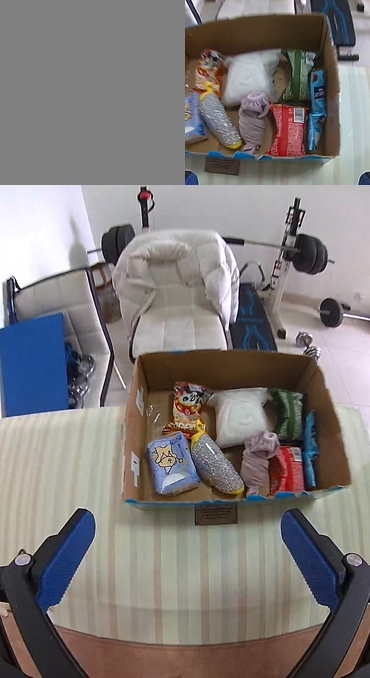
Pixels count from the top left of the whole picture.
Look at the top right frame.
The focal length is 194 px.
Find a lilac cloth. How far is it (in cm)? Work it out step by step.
Position in the image: (252, 119)
Endpoints: (238, 119), (265, 124)
Span in the image = √((265 − 238)² + (124 − 119)²) = 27 px
Actual span ≈ 4.5 cm
Depth = focal length × actual span ÷ span in the image = 194 × 4.5 ÷ 27 = 32.3 cm
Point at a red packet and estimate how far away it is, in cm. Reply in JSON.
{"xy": [290, 129], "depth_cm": 32.0}
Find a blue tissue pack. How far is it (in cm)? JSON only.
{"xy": [188, 119], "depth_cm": 34.9}
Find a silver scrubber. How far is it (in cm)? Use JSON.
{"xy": [221, 124], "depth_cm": 33.4}
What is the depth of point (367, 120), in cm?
35.6
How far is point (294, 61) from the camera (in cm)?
33.6
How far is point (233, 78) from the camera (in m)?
0.35
